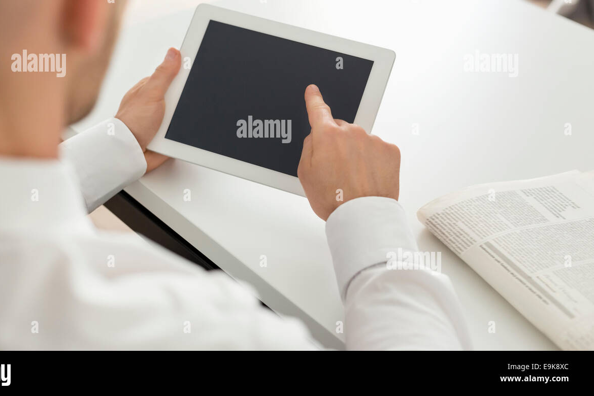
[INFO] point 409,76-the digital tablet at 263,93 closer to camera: digital tablet at 263,93
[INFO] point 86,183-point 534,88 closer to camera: point 86,183
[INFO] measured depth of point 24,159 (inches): 29.0
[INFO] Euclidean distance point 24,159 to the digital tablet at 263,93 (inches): 16.6
